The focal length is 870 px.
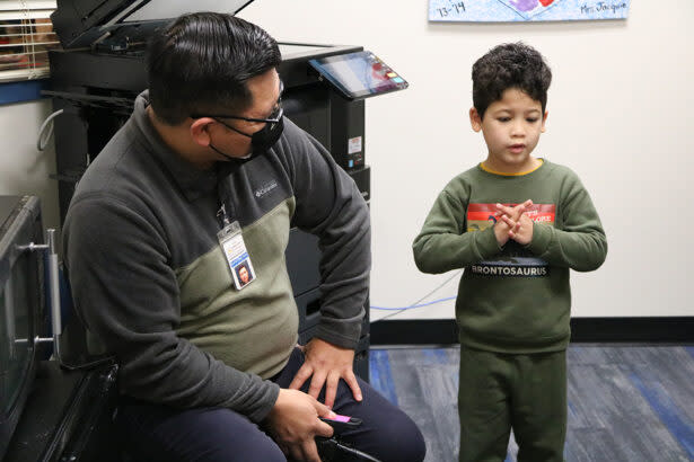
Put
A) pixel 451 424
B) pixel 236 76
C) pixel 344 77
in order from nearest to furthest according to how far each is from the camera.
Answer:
pixel 236 76
pixel 344 77
pixel 451 424

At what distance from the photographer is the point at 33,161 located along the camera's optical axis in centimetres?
211

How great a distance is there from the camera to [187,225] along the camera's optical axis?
4.54 ft

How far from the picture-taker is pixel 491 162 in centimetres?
178

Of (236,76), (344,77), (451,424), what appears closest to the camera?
(236,76)

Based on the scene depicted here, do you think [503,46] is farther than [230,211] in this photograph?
Yes

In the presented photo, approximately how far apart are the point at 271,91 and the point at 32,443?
26.0 inches

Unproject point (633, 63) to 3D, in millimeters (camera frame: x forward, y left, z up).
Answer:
(2756, -910, 532)

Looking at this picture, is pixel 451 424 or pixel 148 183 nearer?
pixel 148 183

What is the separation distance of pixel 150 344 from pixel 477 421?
0.80 m

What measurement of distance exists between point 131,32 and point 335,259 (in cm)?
75

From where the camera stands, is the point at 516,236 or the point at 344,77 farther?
the point at 344,77

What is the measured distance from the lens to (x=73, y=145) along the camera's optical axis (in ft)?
6.72

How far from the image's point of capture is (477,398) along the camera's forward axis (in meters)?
1.83

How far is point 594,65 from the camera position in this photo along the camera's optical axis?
275 cm

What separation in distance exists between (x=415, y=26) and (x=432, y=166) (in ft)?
1.47

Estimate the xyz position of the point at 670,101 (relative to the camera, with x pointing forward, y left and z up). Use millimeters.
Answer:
(2797, -1043, 416)

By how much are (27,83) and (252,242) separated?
0.90 meters

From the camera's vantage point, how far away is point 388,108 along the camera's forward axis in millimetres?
2752

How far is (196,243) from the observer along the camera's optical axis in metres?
1.39

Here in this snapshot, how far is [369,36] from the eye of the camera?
269 cm

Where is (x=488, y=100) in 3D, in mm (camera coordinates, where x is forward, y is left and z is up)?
(1758, -286, 264)

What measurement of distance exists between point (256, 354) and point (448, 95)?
1.50 meters
